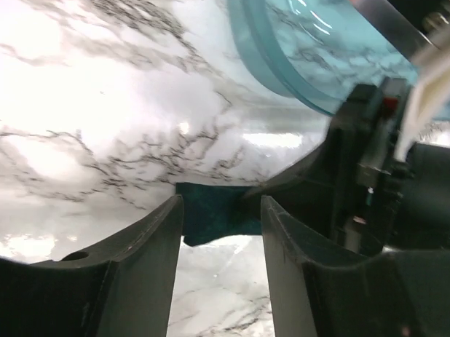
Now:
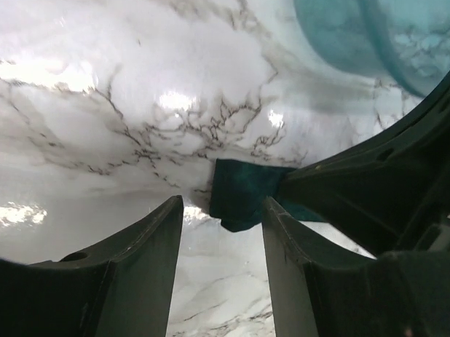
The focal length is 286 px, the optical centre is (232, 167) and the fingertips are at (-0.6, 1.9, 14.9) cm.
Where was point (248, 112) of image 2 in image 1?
[206, 140]
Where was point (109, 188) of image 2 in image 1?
[82, 212]
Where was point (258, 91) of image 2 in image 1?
[214, 121]
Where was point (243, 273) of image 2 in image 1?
[214, 285]
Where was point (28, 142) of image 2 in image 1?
[14, 178]
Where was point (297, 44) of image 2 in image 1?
[248, 77]
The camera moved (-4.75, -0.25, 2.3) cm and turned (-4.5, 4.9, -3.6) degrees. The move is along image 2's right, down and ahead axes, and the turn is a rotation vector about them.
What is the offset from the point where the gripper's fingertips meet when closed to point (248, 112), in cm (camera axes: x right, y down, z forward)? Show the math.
Same point in image 1: (206, 140)
Lens distortion: small
Without the rotation = (206, 140) rotated by (4.5, -4.9, 3.6) degrees = (183, 114)
Shift in x = 183 - 248 = -65 px
Pixels from centre = 183 - 232 = -49 px
Depth = (focal length * move right - pixels from centre * move ahead) / shift = (286 * (-4.75) - (-49) * 2.3) / (-65) = (-1358.5 - (-112.7)) / (-65) = -1245.8 / (-65) = 19.2 cm
Right of the camera = (x - centre x) * depth / focal length = (248 - 232) * 19.2 / 286 = 1.1 cm
Down from the camera = (y - centre y) * depth / focal length = (112 - 167) * 19.2 / 286 = -3.7 cm
Offset = (right, down, depth) - fingertips = (1.1, -3.7, 19.2) - (-0.6, 1.9, 14.9) = (1.7, -5.6, 4.3) cm
Would the fingertips close on that exact spot? no
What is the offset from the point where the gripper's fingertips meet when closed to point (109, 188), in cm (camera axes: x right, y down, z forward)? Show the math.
Same point in image 1: (82, 212)
Lens distortion: small
Without the rotation = (82, 212) rotated by (4.5, -4.9, 3.6) degrees = (49, 180)
Shift in x = 49 - 109 = -60 px
Pixels from centre = 49 - 232 = -183 px
Depth = (focal length * move right - pixels from centre * move ahead) / shift = (286 * (-4.75) - (-183) * 2.3) / (-60) = (-1358.5 - (-420.9)) / (-60) = -937.6 / (-60) = 15.6 cm
Right of the camera = (x - centre x) * depth / focal length = (109 - 232) * 15.6 / 286 = -6.7 cm
Down from the camera = (y - centre y) * depth / focal length = (188 - 167) * 15.6 / 286 = 1.1 cm
Offset = (right, down, depth) - fingertips = (-6.7, 1.1, 15.6) - (-0.6, 1.9, 14.9) = (-6.1, -0.8, 0.7) cm
Would the fingertips close on that exact spot? no
